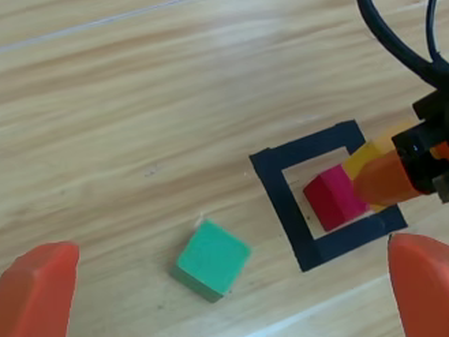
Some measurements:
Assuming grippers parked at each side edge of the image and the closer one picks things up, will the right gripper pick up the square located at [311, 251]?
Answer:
yes
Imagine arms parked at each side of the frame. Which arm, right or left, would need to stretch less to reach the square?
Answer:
right
